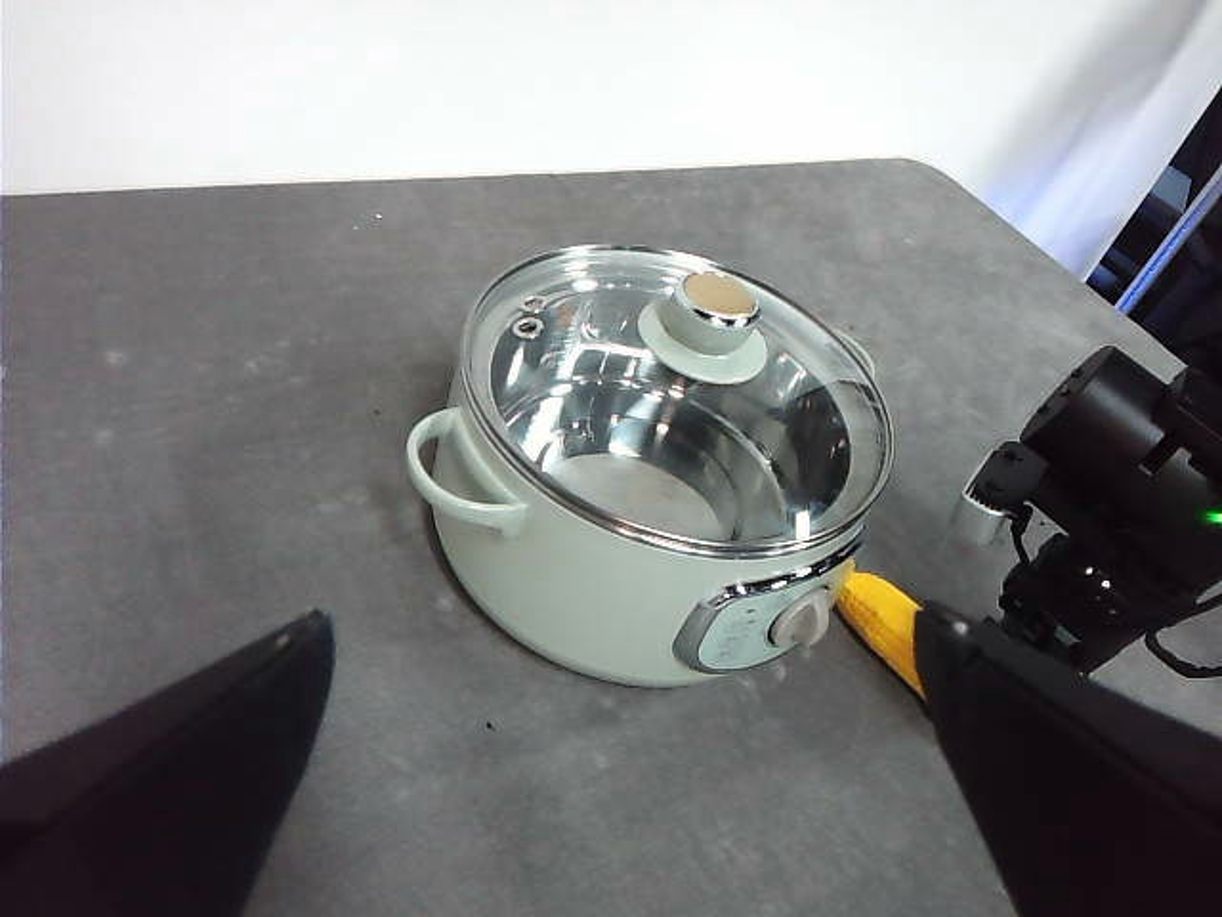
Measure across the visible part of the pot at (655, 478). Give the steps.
True size ≈ 21.8 cm
Edges: (452, 389), (852, 549)
Size in pixels = √((852 - 452)² + (549 - 389)²) = 431 px
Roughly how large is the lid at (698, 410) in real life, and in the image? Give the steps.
True size ≈ 23.5 cm
Edges: (472, 317), (882, 486)
Size in pixels = √((882 - 472)² + (486 - 317)²) = 443 px
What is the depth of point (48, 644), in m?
0.425
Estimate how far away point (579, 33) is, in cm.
78.2
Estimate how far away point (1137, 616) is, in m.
0.399
